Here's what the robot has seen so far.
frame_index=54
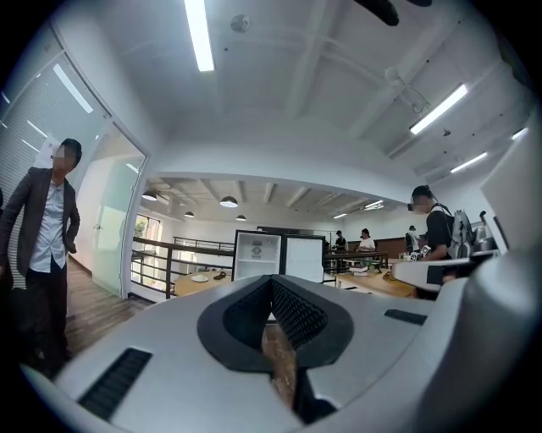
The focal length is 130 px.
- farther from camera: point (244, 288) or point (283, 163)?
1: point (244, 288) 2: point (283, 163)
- 2: point (283, 163)
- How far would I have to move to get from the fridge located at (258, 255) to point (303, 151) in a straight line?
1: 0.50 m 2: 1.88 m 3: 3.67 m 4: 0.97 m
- 2: 1.88 m
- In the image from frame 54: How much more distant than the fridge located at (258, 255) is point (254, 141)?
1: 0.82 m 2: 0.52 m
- 1: 0.82 m
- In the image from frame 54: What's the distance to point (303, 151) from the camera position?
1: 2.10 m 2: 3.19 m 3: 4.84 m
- 1: 2.10 m
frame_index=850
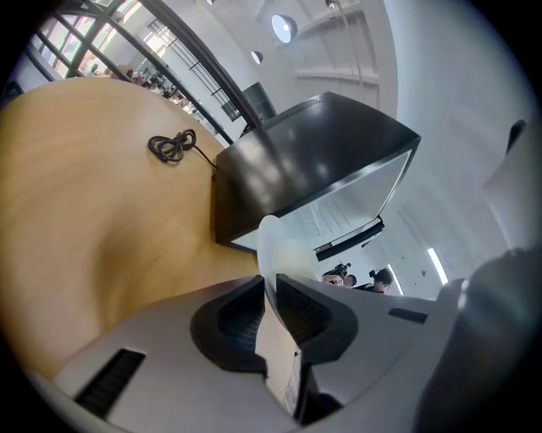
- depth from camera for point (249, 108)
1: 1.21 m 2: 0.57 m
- 2: 0.57 m
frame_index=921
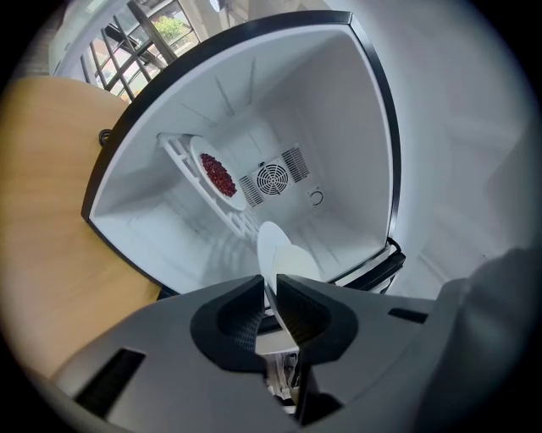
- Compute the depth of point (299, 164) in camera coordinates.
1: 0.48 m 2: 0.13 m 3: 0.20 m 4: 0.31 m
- 4: 0.31 m
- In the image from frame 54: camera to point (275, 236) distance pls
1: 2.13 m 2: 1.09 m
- 2: 1.09 m
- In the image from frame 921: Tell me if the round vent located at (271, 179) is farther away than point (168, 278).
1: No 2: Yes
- 2: Yes
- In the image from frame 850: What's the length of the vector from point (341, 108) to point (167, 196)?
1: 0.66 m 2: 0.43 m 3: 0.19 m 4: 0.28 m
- 2: 0.43 m
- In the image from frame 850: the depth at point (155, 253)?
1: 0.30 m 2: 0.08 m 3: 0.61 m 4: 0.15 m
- 4: 0.15 m
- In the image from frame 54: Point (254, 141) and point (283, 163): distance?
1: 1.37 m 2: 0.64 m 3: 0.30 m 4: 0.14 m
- 2: 0.64 m
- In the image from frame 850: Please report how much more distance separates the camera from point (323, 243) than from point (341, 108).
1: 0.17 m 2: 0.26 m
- 2: 0.26 m
